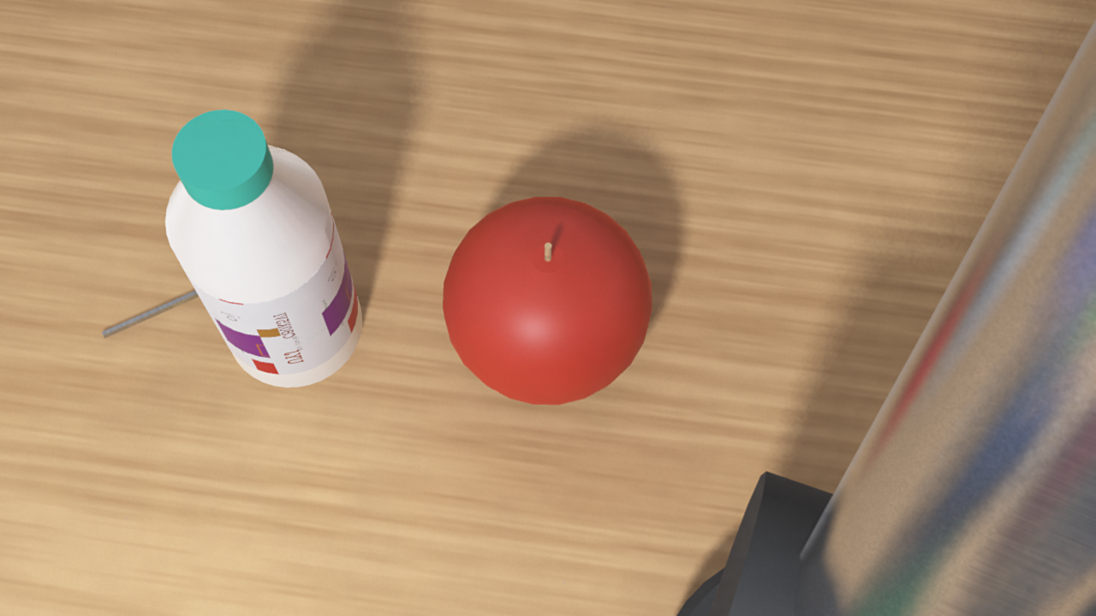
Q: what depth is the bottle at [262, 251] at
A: Close to 0.44 meters.
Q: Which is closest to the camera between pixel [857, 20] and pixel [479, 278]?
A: Pixel [479, 278].
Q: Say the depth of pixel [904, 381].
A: Its depth is about 0.27 meters.
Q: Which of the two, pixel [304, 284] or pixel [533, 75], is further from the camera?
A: I think pixel [533, 75].
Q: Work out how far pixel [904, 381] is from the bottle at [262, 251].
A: Around 0.24 meters, point to point.
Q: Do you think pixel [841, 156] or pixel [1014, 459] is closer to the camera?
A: Pixel [1014, 459], it seems.
